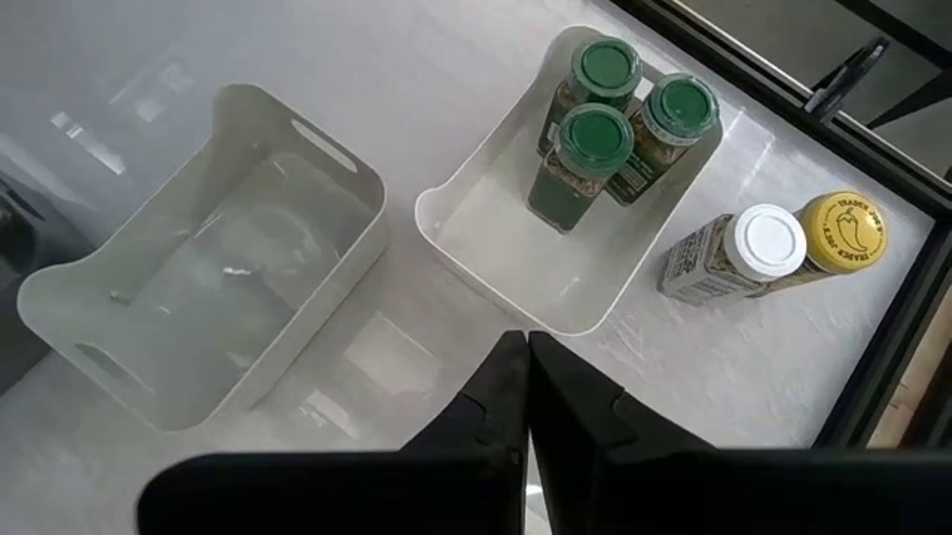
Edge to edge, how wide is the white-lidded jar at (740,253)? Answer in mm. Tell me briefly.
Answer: The white-lidded jar at (740,253): about 54 millimeters.
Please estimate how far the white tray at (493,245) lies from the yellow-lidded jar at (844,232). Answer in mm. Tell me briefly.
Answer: Straight line: 226 millimeters.
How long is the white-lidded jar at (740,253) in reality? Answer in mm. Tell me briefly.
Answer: I'd guess 100 millimeters.
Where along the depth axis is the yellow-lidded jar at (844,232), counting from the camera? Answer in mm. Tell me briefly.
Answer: Approximately 283 millimeters.
